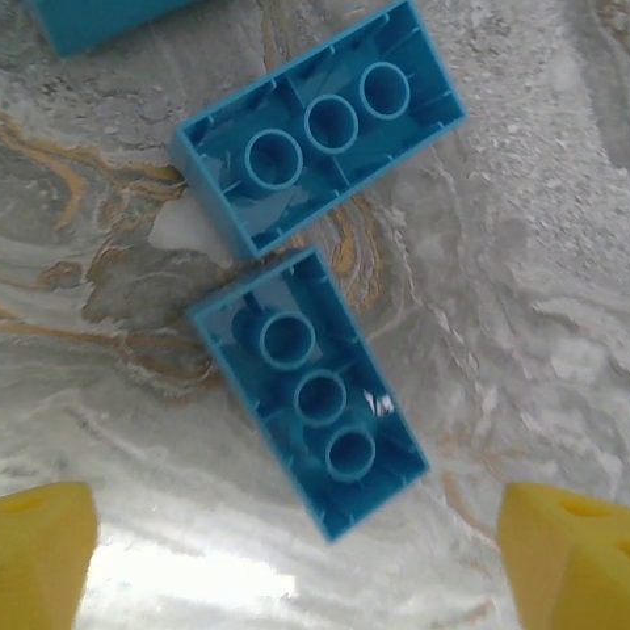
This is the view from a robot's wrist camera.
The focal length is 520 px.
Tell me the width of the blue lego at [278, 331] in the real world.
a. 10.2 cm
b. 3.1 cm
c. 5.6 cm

b

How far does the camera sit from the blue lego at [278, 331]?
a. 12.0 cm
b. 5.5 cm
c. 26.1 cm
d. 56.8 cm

a

